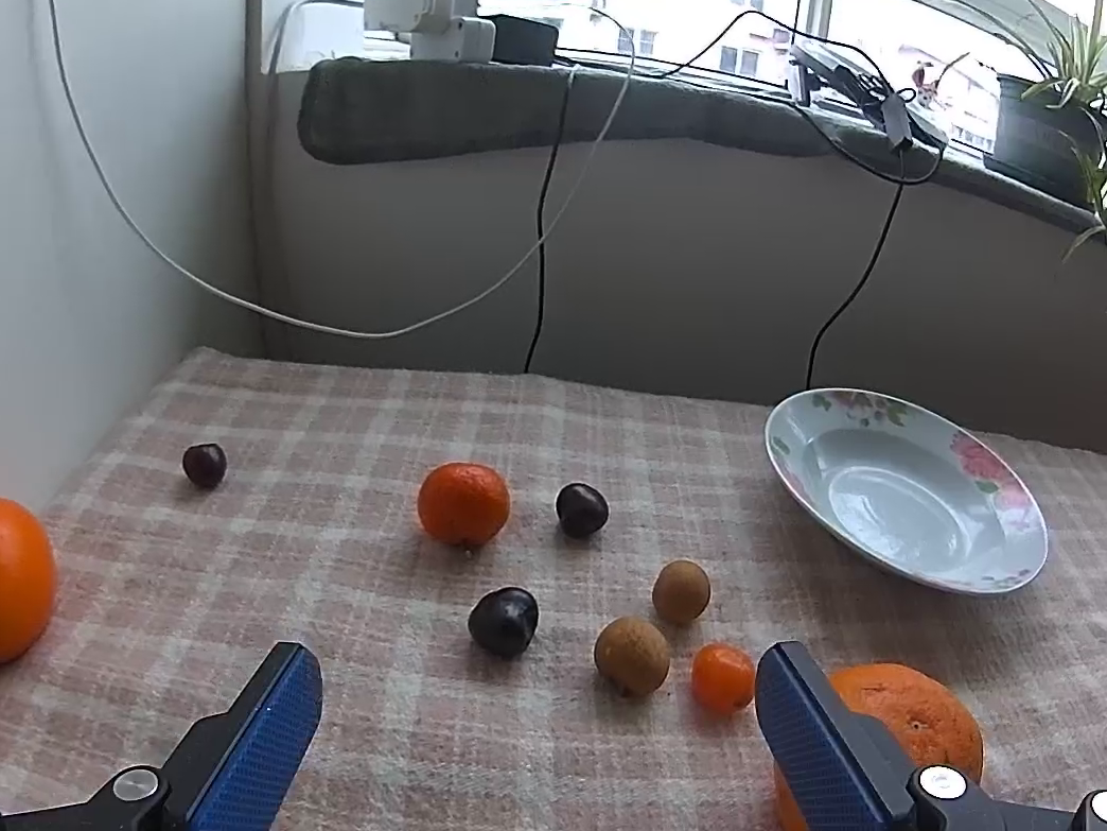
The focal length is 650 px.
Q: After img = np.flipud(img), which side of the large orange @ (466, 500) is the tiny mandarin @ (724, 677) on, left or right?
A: right
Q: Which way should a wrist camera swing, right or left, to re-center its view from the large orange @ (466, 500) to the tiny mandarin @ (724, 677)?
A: right
